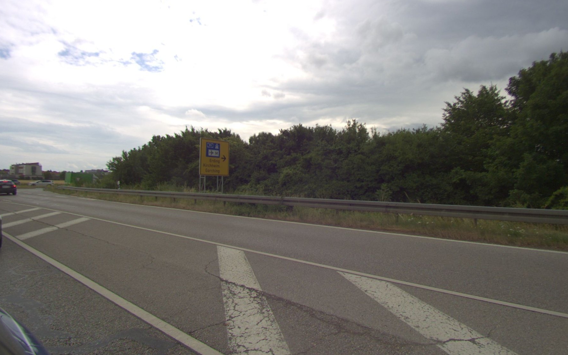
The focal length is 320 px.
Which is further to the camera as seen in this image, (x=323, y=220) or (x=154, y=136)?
(x=154, y=136)

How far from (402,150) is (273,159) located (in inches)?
403

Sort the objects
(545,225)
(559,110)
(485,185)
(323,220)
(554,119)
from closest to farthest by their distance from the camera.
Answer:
(545,225) → (323,220) → (559,110) → (554,119) → (485,185)

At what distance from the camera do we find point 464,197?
18464 mm

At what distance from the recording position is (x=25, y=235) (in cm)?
813

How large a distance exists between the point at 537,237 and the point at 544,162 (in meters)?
11.4

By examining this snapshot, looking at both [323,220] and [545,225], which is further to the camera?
[323,220]

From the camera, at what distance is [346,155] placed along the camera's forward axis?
23.2 metres

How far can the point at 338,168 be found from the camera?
23077mm

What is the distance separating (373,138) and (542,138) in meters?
9.11

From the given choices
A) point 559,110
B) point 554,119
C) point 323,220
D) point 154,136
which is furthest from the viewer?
point 154,136

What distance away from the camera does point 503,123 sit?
2020 centimetres

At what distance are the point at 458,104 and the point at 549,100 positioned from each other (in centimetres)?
709

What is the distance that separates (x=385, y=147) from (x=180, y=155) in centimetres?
1980

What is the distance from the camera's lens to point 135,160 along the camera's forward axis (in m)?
39.3

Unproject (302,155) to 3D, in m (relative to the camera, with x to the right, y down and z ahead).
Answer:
(1.61, -1.81, 27.14)

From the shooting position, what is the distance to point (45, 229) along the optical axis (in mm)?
9173

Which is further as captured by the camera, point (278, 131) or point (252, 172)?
point (278, 131)

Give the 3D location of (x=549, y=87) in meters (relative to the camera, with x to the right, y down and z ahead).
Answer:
(11.88, -3.91, 14.61)

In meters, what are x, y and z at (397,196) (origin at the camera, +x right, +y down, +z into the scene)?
(6.77, 1.08, 19.17)

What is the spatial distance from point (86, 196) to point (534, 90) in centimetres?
3030

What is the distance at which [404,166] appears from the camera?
18.8 metres

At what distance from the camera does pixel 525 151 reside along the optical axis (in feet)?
54.0
